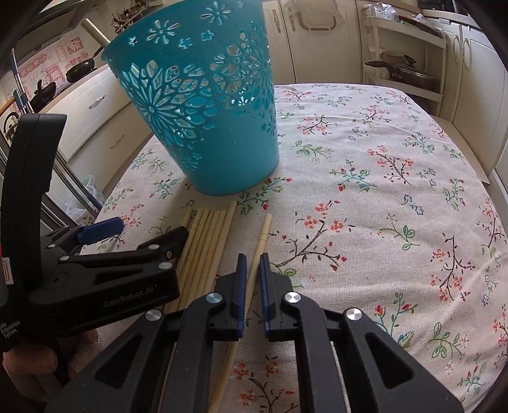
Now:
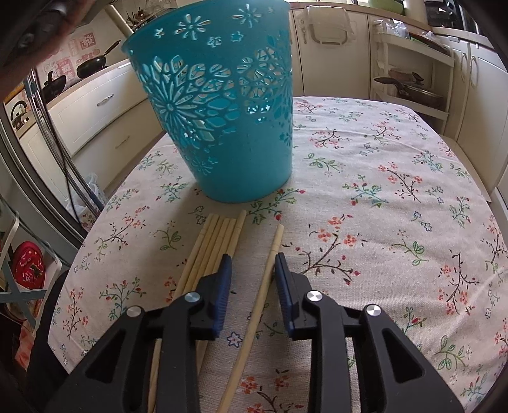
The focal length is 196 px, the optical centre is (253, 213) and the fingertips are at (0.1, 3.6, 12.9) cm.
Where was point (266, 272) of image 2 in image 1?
[255, 261]
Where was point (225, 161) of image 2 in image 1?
[209, 156]
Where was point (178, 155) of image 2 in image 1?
[167, 152]
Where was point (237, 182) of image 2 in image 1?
[223, 175]
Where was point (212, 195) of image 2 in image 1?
[202, 189]
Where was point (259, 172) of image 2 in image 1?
[244, 164]
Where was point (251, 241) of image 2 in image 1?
[240, 231]
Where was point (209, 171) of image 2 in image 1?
[195, 166]
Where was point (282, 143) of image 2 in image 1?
[265, 133]
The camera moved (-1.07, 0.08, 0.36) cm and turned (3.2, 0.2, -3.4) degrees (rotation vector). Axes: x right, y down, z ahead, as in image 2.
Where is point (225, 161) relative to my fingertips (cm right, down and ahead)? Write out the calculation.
Match in image 1: (209, 156)
Lens distortion: too large to triangulate
Depth by eye ≈ 13.7 cm
Right of the camera ≈ -2.1 cm
Down from the camera ≈ -3.7 cm
From the fingertips = (right, down, depth) - fingertips = (-2.1, -3.7, 13.7) - (0.1, 3.6, 12.9) = (-2.2, -7.3, 0.8) cm
Is that point where the fingertips would close? no
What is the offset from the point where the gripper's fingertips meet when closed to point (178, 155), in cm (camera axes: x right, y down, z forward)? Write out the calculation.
Match in image 1: (167, 152)
Lens distortion: too large to triangulate
Depth by eye ≈ 25.4 cm
Right of the camera ≈ -10.7 cm
Down from the camera ≈ -8.1 cm
From the fingertips = (right, down, depth) - fingertips = (-10.7, -8.1, 25.4) - (0.1, 3.6, 12.9) = (-10.8, -11.7, 12.5) cm
Is that point where the fingertips would close? no
